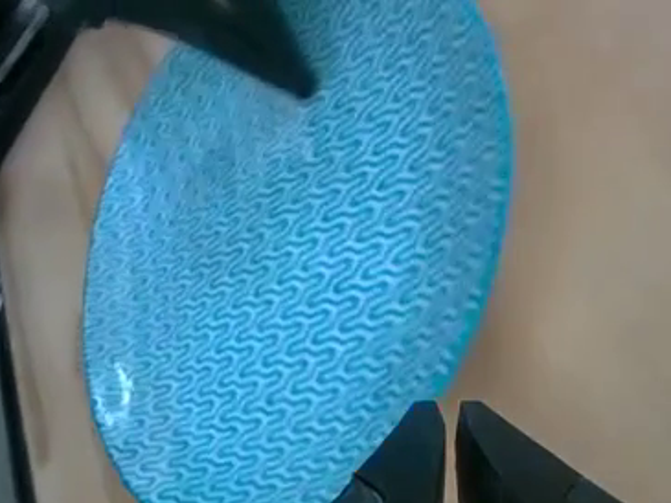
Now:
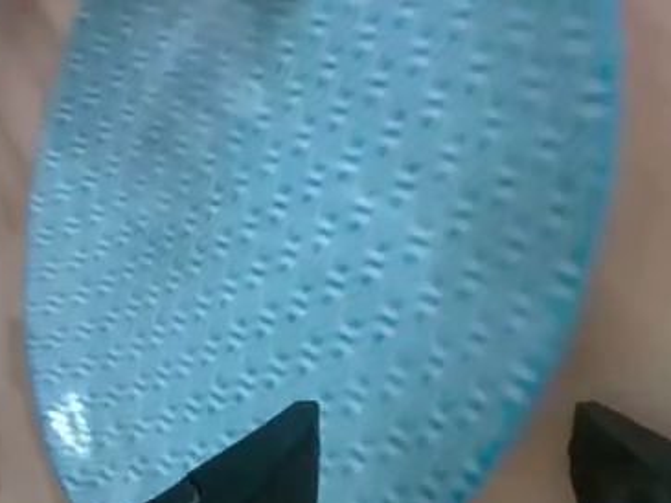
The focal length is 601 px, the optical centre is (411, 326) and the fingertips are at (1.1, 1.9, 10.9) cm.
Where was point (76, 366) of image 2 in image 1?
[124, 360]
